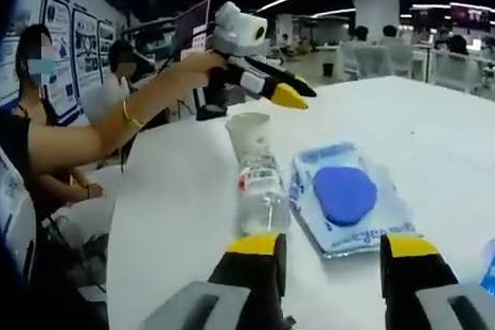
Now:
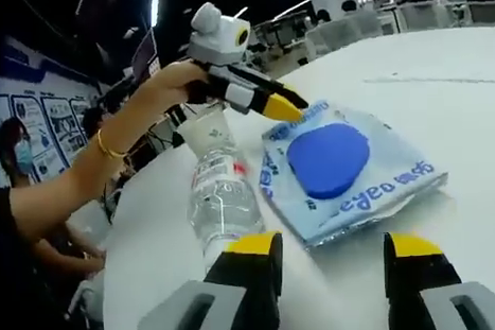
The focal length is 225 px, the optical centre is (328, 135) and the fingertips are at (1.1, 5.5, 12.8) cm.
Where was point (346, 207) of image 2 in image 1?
[356, 238]
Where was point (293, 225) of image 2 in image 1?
[315, 238]
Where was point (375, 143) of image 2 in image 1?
[382, 197]
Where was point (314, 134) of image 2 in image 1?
[337, 170]
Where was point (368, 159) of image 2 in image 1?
[374, 206]
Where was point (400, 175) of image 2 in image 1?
[393, 227]
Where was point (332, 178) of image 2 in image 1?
[345, 212]
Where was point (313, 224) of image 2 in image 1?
[329, 242]
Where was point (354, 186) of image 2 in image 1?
[361, 223]
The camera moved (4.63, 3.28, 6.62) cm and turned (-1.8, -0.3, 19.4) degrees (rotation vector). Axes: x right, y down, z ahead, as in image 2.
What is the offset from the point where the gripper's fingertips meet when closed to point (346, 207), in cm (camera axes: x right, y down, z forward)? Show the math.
Match in image 1: (356, 238)
Lens distortion: too large to triangulate
Depth: about 13.5 cm
Right of the camera: about 1.2 cm
Down from the camera: about 4.5 cm
Offset = (right, down, depth) - fingertips = (1.2, 4.5, 13.5) - (1.1, 5.5, 12.8) = (0.1, -1.0, 0.7) cm
Between the fingers? maybe
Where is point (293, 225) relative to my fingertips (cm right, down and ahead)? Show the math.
Match in image 1: (315, 238)
Lens distortion: small
Corrected for the turn = (315, 238) rotated by (1.8, 0.3, -19.4) degrees = (350, 228)
Shift in x = 350 - 293 = 57 px
Pixels from centre = 350 - 328 = 22 px
Depth = (focal length * move right - pixels from centre * move ahead) / shift = (225 * 4.63 - 22 * 6.62) / 57 = (1041.75 - 145.64) / 57 = 896.11 / 57 = 15.7 cm
Right of the camera: about -2.6 cm
Down from the camera: about 6.7 cm
Offset = (right, down, depth) - fingertips = (-2.6, 6.7, 15.7) - (1.1, 5.5, 12.8) = (-3.7, 1.2, 2.9) cm
Between the fingers? no
